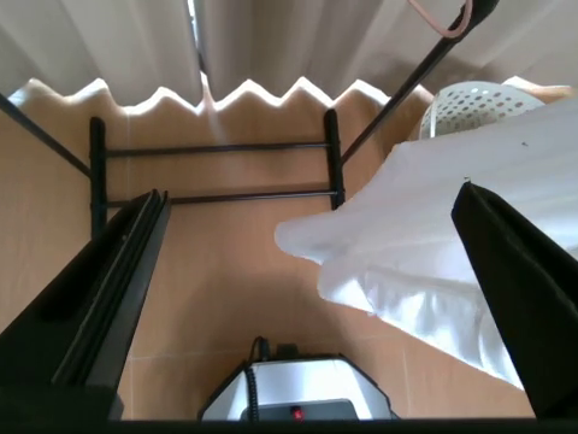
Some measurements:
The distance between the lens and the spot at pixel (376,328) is 120 centimeters.
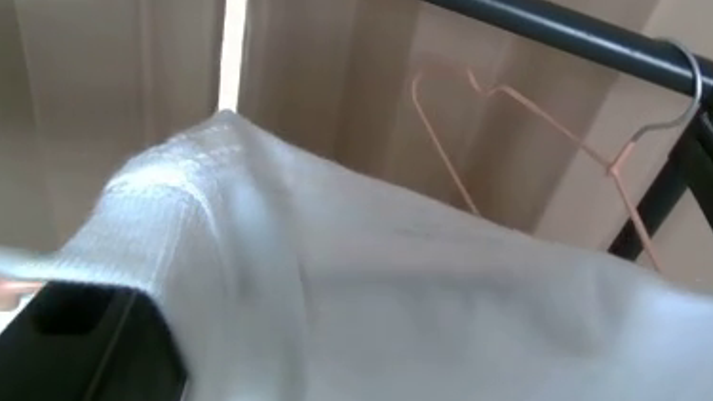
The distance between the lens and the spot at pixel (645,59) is 32 centimeters.
